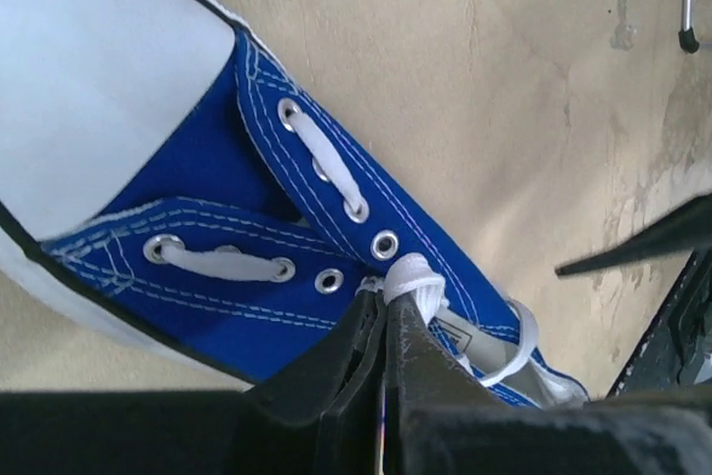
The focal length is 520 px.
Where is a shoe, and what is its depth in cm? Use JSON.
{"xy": [116, 141], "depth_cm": 11.7}
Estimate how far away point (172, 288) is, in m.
0.14
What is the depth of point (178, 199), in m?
0.13
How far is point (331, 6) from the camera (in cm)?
19.6
